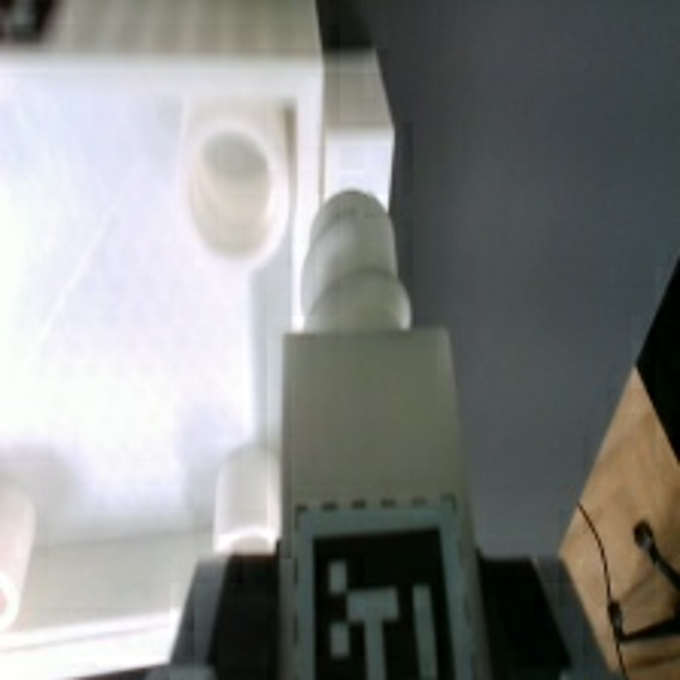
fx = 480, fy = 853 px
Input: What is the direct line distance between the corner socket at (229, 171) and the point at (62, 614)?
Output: approximately 6.4 inches
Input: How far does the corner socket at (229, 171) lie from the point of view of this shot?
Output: approximately 6.0 inches
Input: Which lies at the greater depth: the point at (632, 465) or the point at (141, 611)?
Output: the point at (632, 465)
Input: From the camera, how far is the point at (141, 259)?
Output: approximately 7.0 inches
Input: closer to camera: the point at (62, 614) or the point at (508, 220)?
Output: the point at (508, 220)
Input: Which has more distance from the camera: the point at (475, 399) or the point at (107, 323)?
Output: the point at (475, 399)
